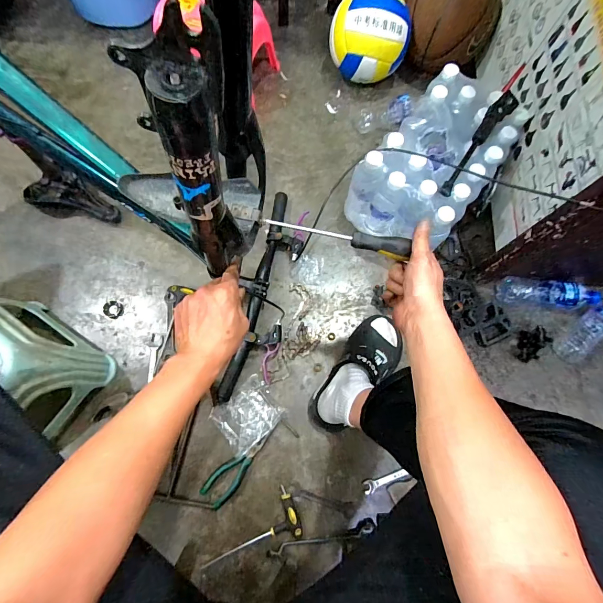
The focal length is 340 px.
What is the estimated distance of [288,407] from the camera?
76.1 centimetres

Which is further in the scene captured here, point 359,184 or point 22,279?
point 22,279

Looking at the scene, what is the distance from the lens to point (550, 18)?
0.70 meters

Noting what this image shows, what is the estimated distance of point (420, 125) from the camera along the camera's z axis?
2.310ft

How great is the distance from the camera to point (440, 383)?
34.0 cm

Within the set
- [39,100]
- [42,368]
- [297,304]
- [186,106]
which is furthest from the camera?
[297,304]

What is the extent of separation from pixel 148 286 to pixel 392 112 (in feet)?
2.61

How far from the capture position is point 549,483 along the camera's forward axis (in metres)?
0.26

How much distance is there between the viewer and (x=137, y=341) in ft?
2.58

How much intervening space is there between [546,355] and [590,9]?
66.5 cm

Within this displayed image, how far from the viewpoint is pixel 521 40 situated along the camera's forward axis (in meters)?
0.79

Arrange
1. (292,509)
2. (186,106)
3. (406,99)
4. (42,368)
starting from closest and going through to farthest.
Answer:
1. (186,106)
2. (42,368)
3. (292,509)
4. (406,99)

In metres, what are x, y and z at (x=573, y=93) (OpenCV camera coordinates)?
(0.499, -0.383, 0.630)

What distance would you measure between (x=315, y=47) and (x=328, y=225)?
59.2 cm

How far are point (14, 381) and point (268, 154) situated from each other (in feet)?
2.45

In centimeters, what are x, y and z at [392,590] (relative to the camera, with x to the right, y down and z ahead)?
(8.7, 27.4, 32.6)

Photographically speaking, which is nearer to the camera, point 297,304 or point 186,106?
point 186,106

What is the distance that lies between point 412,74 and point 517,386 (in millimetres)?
876

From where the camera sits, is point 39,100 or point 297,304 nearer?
point 39,100

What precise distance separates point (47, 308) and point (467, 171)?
0.96 m

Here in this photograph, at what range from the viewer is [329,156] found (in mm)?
938

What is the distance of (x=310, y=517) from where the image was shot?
27.34 inches

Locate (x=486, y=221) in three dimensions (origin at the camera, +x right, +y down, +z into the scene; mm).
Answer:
(494, -215, 917)
